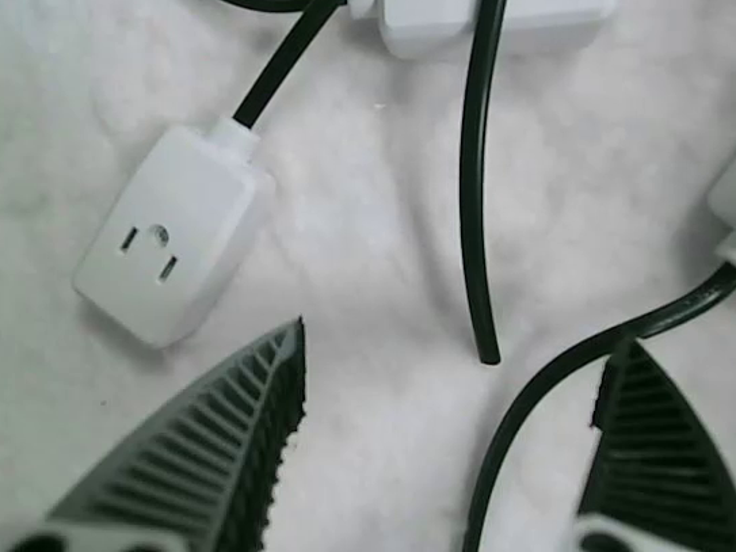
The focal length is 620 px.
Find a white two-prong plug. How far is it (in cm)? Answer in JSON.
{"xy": [172, 240], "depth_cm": 12.7}
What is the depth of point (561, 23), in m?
0.11
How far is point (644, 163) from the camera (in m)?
0.13
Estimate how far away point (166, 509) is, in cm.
7.6
